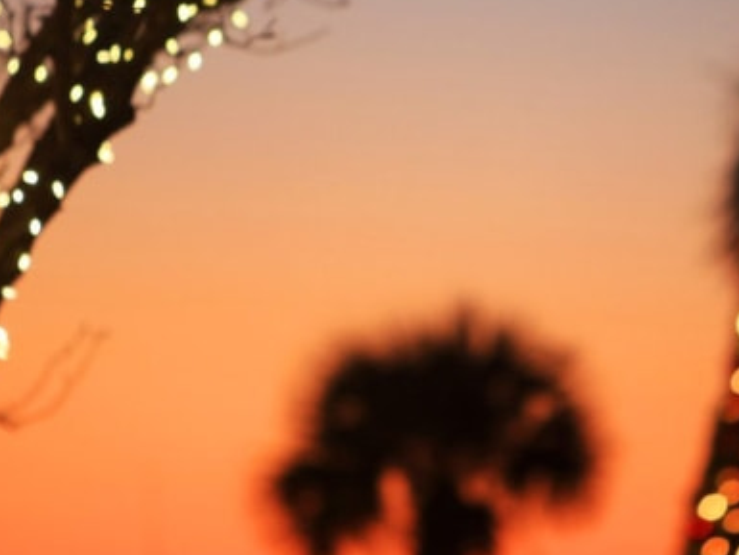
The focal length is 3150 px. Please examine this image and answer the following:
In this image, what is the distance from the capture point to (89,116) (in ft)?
35.8

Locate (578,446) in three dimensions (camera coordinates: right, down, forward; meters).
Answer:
(1.91, 1.54, 28.76)

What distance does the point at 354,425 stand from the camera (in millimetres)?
29170

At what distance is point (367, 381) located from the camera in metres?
29.1

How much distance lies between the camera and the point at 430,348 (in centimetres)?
2929

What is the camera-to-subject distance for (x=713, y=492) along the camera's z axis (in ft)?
51.2

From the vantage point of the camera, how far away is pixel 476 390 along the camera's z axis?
1137 inches

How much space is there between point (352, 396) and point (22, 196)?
18769 millimetres

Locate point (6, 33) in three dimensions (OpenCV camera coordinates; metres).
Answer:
(-1.43, -0.96, 12.47)

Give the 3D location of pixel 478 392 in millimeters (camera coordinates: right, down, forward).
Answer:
(1002, 1055, 28891)

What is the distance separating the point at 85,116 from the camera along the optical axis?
35.8 ft

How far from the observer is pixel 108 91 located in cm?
1104

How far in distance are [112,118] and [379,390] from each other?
714 inches

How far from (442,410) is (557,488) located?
127 centimetres

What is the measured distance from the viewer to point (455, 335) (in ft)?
95.9
